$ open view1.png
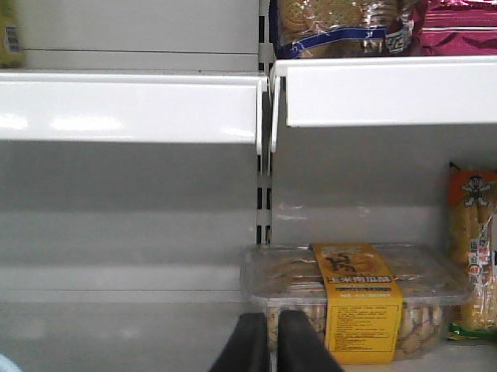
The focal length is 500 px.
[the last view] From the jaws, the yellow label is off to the right as seen in the photo.
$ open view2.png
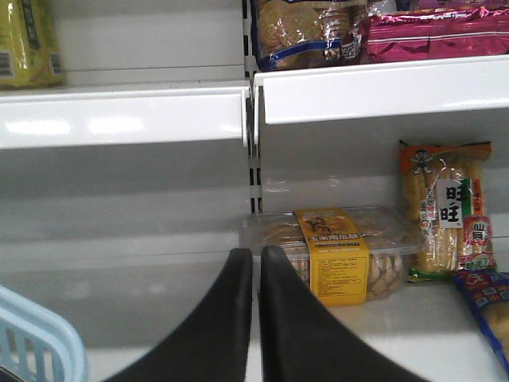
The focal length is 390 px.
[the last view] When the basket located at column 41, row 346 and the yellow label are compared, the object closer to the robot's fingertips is the basket.
